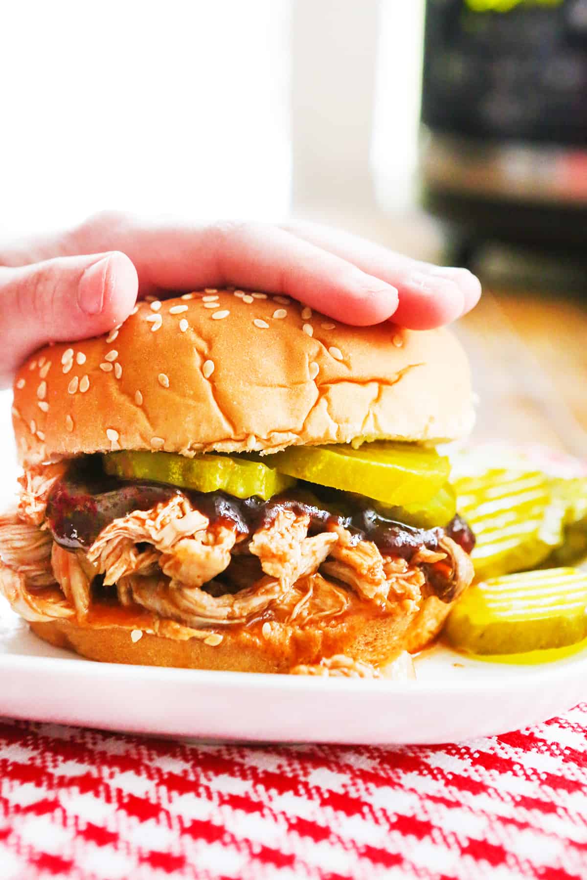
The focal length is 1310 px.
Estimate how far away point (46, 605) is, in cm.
29.8
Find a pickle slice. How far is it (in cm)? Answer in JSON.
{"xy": [200, 473], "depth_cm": 29.0}
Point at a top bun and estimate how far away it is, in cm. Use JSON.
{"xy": [238, 382], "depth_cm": 28.9}
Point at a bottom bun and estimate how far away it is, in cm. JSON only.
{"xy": [254, 642], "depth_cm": 29.4}
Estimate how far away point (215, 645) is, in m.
0.292
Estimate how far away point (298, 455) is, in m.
0.296
